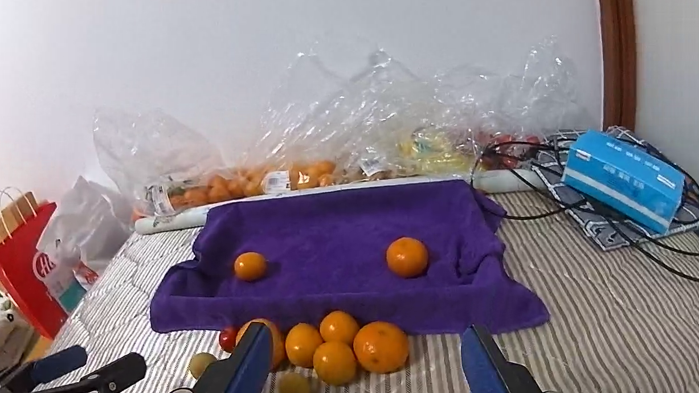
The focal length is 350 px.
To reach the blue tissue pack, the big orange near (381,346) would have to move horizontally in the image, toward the right.
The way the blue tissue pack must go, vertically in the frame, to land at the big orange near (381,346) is down.
